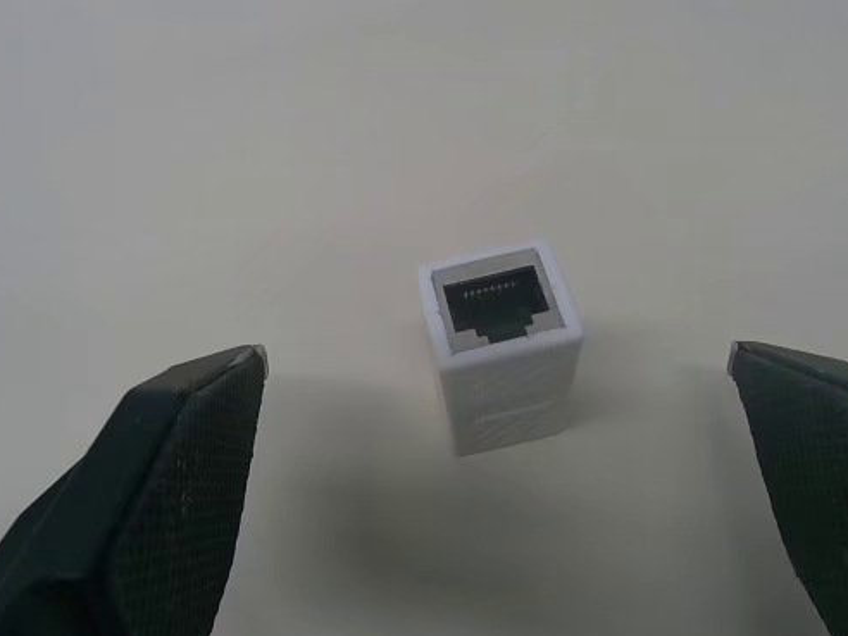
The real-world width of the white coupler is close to 2 centimetres.
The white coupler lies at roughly 9 centimetres from the camera.
